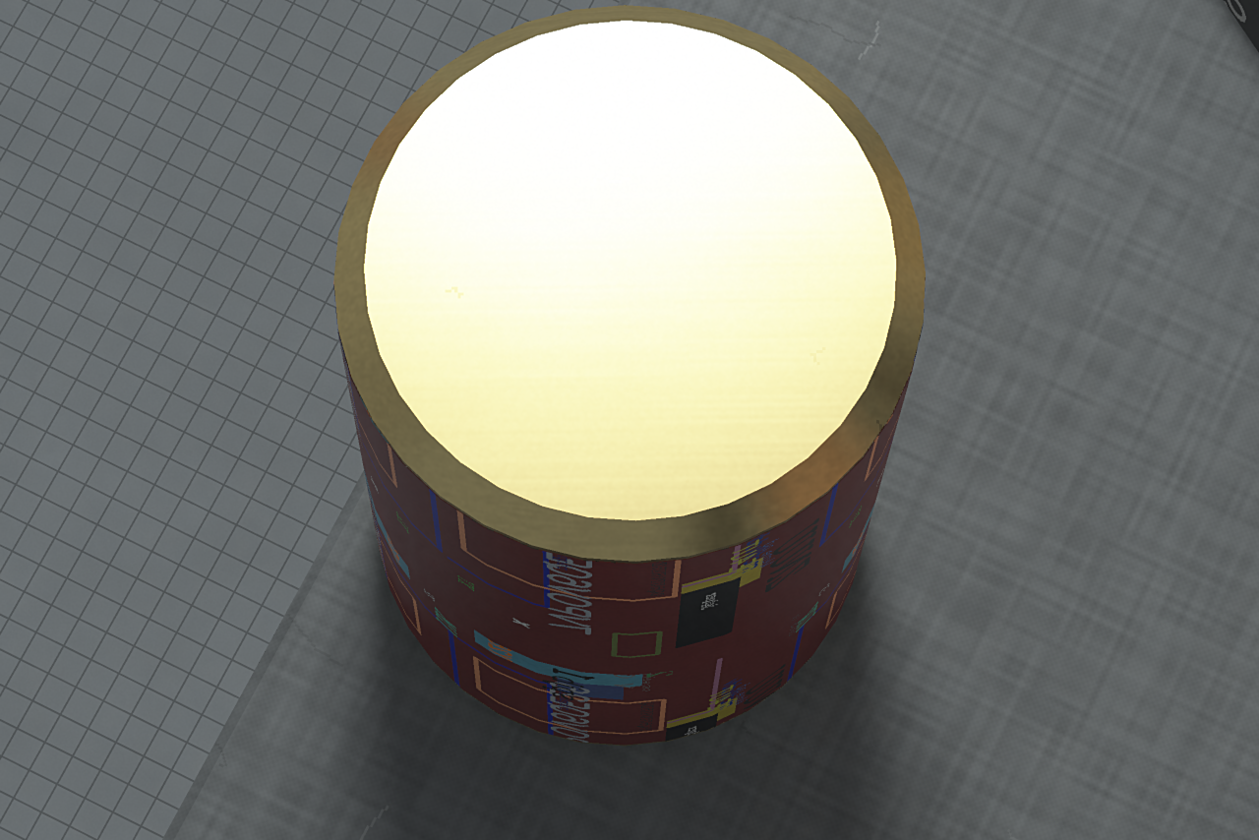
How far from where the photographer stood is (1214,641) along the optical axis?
545mm

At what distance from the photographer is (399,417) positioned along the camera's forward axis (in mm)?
440

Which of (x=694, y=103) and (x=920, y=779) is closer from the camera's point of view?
(x=694, y=103)

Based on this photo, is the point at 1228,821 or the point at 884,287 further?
the point at 1228,821

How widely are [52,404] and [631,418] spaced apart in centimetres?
90.3

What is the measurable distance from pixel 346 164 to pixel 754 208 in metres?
0.911

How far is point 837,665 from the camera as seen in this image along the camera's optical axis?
1.781 feet

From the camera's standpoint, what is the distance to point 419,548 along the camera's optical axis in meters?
0.476

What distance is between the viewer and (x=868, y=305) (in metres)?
0.444

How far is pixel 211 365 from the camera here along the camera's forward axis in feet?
4.339

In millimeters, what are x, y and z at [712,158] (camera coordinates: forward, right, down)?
(449, 10, -33)

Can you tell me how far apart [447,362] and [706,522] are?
0.038 m

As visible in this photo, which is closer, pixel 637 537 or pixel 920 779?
pixel 637 537

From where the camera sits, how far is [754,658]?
50.4 cm

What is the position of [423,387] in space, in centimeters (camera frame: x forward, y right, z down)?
(44.0, -2.5, -0.4)

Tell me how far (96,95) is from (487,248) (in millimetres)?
933

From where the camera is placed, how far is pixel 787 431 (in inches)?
17.27
